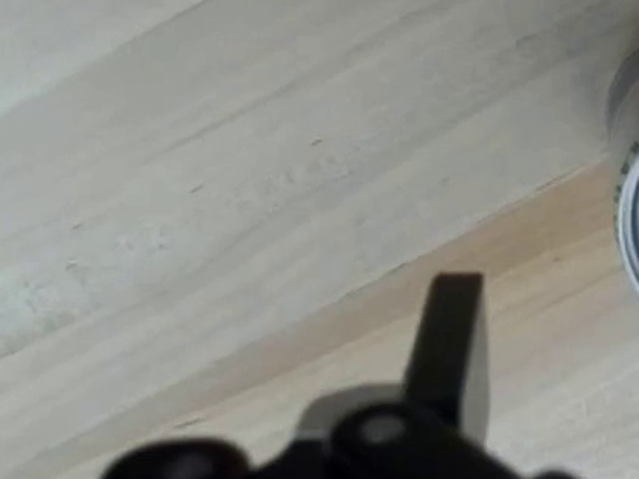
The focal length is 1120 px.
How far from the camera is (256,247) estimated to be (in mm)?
360

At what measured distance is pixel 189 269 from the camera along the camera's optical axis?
0.367 metres

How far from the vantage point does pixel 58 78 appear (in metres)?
0.360

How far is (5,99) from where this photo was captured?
0.365 meters

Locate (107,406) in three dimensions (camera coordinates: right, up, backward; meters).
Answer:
(-0.065, -0.053, -0.386)

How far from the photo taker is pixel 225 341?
1.215ft

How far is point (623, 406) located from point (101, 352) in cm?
16.7

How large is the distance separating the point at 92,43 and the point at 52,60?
1.3 cm

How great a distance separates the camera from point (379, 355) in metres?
0.360

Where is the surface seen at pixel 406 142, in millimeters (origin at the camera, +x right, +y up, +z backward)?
(27, 30, -340)

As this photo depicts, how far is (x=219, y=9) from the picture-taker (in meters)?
0.343

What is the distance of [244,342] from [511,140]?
0.108 m

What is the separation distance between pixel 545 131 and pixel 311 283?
0.289 ft

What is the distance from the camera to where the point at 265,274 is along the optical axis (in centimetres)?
36.2

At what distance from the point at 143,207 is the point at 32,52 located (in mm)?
56

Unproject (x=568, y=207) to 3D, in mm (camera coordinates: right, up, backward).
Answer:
(75, 10, -334)

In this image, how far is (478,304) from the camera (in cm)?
14.8

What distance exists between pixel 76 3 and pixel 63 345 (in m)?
0.109
